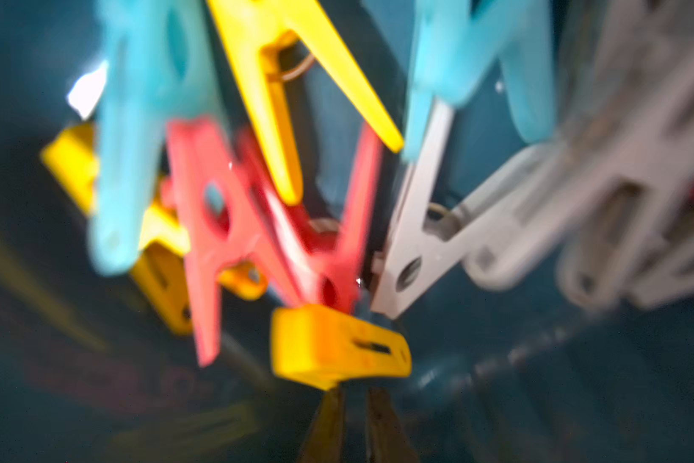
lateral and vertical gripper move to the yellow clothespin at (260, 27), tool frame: 2.3 centimetres left and 10.0 centimetres up
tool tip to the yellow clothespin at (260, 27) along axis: 0.8 centimetres
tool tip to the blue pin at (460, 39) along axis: 0.8 centimetres
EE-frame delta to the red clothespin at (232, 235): 3.4 centimetres left, 6.0 centimetres up and 0.2 centimetres forward
